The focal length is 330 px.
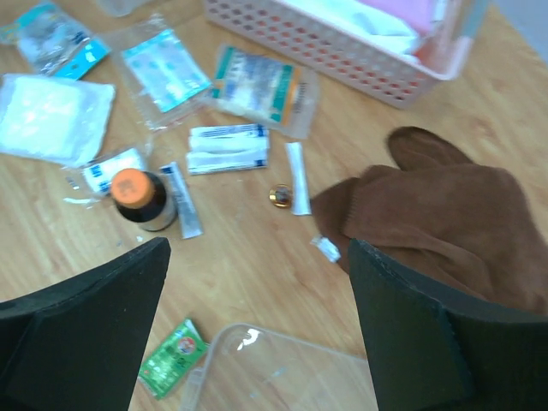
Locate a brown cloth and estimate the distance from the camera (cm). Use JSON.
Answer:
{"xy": [445, 223], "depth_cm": 35.6}

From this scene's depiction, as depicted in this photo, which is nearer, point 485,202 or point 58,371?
point 58,371

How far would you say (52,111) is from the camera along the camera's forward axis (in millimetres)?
340

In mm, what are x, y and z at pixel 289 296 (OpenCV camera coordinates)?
(19, 96, 343)

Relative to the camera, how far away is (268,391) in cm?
32.0

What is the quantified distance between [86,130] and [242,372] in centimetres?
29.3

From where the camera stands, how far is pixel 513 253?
1.105 feet

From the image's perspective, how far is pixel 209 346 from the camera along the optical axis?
0.320 m

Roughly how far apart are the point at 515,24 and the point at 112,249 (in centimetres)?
59.4

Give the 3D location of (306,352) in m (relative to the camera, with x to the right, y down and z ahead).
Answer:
(0.035, 0.149, 0.332)

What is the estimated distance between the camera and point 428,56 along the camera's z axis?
1.268 feet

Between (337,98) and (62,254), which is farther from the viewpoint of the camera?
(337,98)

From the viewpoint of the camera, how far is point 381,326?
0.352 feet

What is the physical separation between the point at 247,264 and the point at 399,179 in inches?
7.27

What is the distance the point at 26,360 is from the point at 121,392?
1.98 inches

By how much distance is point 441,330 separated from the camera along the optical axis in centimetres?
7.0

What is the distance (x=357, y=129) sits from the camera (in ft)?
1.297

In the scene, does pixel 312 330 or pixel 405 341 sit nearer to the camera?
pixel 405 341
